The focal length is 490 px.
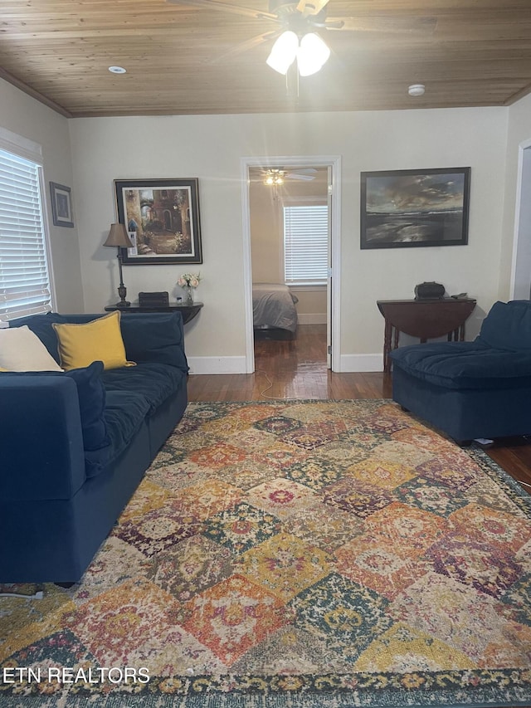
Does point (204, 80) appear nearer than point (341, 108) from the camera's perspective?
Yes

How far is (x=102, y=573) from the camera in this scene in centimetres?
187

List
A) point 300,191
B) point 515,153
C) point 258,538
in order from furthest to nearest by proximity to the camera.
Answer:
1. point 300,191
2. point 515,153
3. point 258,538

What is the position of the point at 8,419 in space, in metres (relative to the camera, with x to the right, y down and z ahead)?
(-0.84, 0.22, 1.62)

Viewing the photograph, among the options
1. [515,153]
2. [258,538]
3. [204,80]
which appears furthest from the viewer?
[515,153]

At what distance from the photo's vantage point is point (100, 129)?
179 inches

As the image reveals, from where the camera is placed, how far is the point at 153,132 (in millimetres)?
4559

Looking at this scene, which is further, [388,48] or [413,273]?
[413,273]

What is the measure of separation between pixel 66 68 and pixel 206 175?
1.52 metres

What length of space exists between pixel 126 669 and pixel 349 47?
3.44 meters

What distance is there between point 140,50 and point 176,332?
1801 millimetres

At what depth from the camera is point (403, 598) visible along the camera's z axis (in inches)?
66.7

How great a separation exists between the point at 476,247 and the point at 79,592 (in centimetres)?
442

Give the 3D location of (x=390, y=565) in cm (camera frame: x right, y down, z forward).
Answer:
(47, 80, 187)

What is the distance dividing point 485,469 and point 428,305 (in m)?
2.16

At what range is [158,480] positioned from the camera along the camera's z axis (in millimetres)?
2631

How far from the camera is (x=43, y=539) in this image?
171 cm

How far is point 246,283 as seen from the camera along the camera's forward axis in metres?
4.79

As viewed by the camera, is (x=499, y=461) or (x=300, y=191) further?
(x=300, y=191)

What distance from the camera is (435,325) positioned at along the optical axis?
4.57 m

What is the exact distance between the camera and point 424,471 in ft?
8.71

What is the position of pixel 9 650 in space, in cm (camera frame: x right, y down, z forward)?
(-78, 90, 151)

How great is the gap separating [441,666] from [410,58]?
3495 mm
